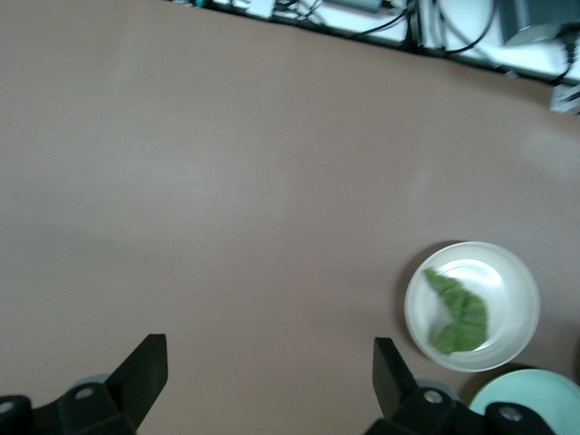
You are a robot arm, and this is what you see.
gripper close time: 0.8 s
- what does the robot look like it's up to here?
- It looks like a pick-and-place job with dishes and a green leafy item, though the exact goal isn't clear.
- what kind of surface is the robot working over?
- a plain, smooth brownish tabletop
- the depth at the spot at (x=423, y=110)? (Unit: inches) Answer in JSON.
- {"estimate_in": 22.0}
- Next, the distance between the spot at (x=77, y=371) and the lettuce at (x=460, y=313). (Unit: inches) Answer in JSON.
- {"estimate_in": 24.4}
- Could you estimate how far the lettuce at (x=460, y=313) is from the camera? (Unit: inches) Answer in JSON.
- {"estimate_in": 21.0}
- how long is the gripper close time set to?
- 0.8 s
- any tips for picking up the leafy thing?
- Pinch it gently with light force so it doesn't get crushed or torn.
